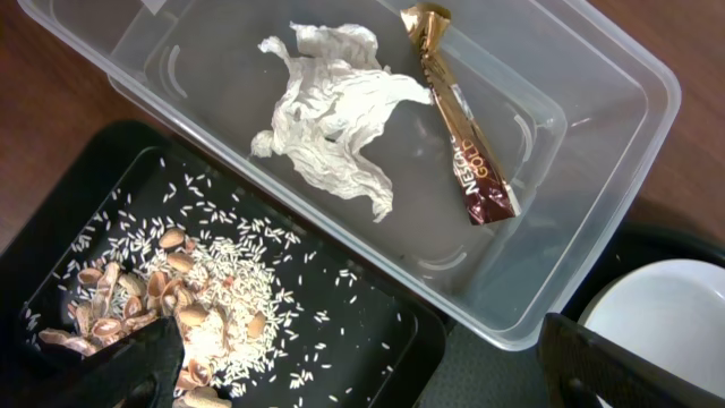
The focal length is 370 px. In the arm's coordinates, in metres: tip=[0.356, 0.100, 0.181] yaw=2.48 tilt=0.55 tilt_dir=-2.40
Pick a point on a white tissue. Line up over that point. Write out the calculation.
White tissue: at (343, 95)
Going straight down, the gripper lands at: (336, 270)
Error right in the picture ~ 0.001 m
Error up in the picture ~ 0.119 m
Picture right, in the arm's axes = (cos(yaw), sin(yaw)) = (cos(2.48), sin(2.48)) = (-0.789, 0.614)
Picture up, in the arm's axes = (-sin(yaw), cos(yaw)) = (-0.614, -0.789)
Move = error right * picture right + error up * picture up = 0.001 * (-0.789, 0.614) + 0.119 * (-0.614, -0.789) = (-0.074, -0.093) m
New position = tip + move = (0.356, 0.100) + (-0.074, -0.093) = (0.282, 0.007) m
Distance to move = sqrt((-0.074)**2 + (-0.093)**2) = 0.119 m
Lined up before moving (within 0.02 m)? 0.119 >= 0.02, so no
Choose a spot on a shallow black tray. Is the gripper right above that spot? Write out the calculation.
Shallow black tray: at (119, 168)
Going straight down, the gripper lands at: (336, 270)
Error right in the picture ~ -0.159 m
Error up in the picture ~ 0.074 m
Picture right, in the arm's axes = (cos(yaw), sin(yaw)) = (cos(2.48), sin(2.48)) = (-0.789, 0.614)
Picture up, in the arm's axes = (-sin(yaw), cos(yaw)) = (-0.614, -0.789)
Move = error right * picture right + error up * picture up = -0.159 * (-0.789, 0.614) + 0.074 * (-0.614, -0.789) = (0.080, -0.156) m
New position = tip + move = (0.356, 0.100) + (0.080, -0.156) = (0.436, -0.056) m
Distance to move = sqrt(0.080**2 + (-0.156)**2) = 0.175 m
Lined up (within 0.02 m)? 0.175 >= 0.02, so no
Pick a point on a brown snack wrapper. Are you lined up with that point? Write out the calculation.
Brown snack wrapper: at (492, 204)
Going straight down, the gripper lands at: (336, 270)
Error right in the picture ~ 0.112 m
Error up in the picture ~ 0.049 m
Picture right, in the arm's axes = (cos(yaw), sin(yaw)) = (cos(2.48), sin(2.48)) = (-0.789, 0.614)
Picture up, in the arm's axes = (-sin(yaw), cos(yaw)) = (-0.614, -0.789)
Move = error right * picture right + error up * picture up = 0.112 * (-0.789, 0.614) + 0.049 * (-0.614, -0.789) = (-0.118, 0.030) m
New position = tip + move = (0.356, 0.100) + (-0.118, 0.030) = (0.238, 0.130) m
Distance to move = sqrt((-0.118)**2 + 0.030**2) = 0.122 m
Lined up (within 0.02 m)? 0.122 >= 0.02, so no
